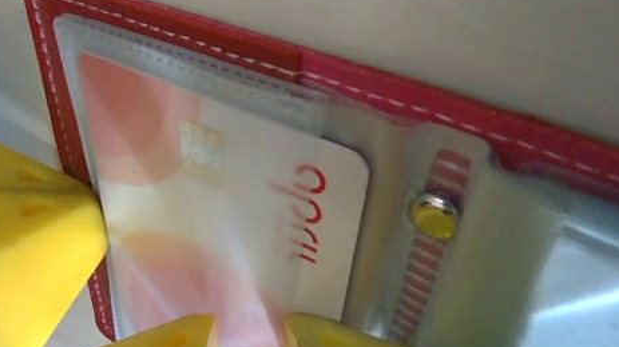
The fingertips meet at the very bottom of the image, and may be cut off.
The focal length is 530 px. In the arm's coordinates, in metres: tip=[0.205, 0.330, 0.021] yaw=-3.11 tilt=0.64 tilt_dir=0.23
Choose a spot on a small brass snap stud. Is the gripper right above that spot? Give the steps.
Small brass snap stud: pixel (435, 216)
Spot straight below the gripper: (268, 323)
Gap right in the picture ≈ 0.023 m
Gap up in the picture ≈ 0.037 m
Picture right, in the arm's axes = (cos(yaw), sin(yaw)) = (cos(-3.11), sin(-3.11)) = (-1.000, -0.032)
Picture up, in the arm's axes = (-sin(yaw), cos(yaw)) = (0.032, -1.000)
Move = gap right × picture right + gap up × picture up = 0.023 × (-1.000, -0.032) + 0.037 × (0.032, -1.000) = (-0.022, -0.038) m
Target = tip + move = (0.205, 0.330) + (-0.022, -0.038) = (0.183, 0.292) m
Length of the move = √((-0.022)² + (-0.038)²) = 0.044 m
Lined up (within 0.02 m)? 0.044 ≥ 0.02, so no
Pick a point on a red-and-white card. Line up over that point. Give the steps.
Red-and-white card: pixel (223, 219)
Spot straight below the gripper: (268, 323)
Gap right in the picture ≈ -0.010 m
Gap up in the picture ≈ 0.019 m
Picture right, in the arm's axes = (cos(yaw), sin(yaw)) = (cos(-3.11), sin(-3.11)) = (-1.000, -0.032)
Picture up, in the arm's axes = (-sin(yaw), cos(yaw)) = (0.032, -1.000)
Move = gap right × picture right + gap up × picture up = -0.010 × (-1.000, -0.032) + 0.019 × (0.032, -1.000) = (0.011, -0.019) m
Target = tip + move = (0.205, 0.330) + (0.011, -0.019) = (0.216, 0.311) m
Length of the move = √(0.011² + (-0.019)²) = 0.022 m
Lined up to begin with (within 0.02 m)? 0.022 ≥ 0.02, so no
